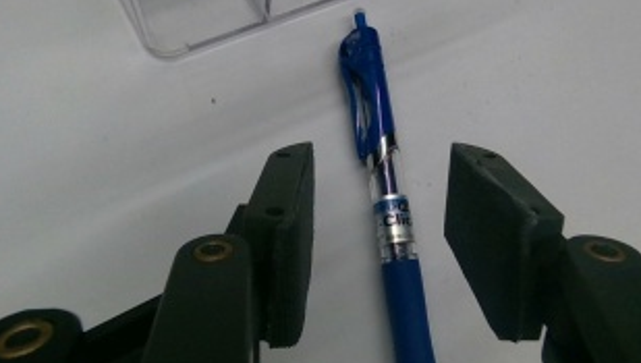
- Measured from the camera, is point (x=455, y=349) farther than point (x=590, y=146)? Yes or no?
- No.
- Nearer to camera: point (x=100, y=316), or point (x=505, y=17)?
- The closer one is point (x=100, y=316).
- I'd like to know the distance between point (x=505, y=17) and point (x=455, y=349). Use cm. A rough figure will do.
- Somewhere around 14 centimetres.
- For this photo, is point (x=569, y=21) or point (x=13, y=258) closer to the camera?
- Point (x=13, y=258) is closest.
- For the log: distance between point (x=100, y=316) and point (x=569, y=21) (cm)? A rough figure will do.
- Around 21 centimetres, point to point.
